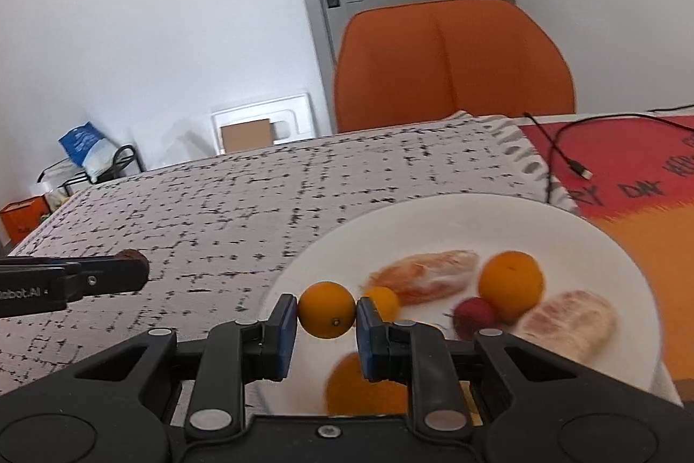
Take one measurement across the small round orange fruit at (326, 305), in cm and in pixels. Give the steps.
True size ≈ 1.9 cm
Endpoints: (326, 281), (326, 338)
Size in the image = 338 - 281 = 57 px
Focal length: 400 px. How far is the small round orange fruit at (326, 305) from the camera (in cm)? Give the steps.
Distance = focal length × true size / size in the image = 400 × 1.9 / 57 = 13.3 cm
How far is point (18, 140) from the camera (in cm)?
188.1
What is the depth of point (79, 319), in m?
0.283
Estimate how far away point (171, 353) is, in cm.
8.3
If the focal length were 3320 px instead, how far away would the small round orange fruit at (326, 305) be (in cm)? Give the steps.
Distance = focal length × true size / size in the image = 3320 × 1.9 / 57 = 110.7 cm
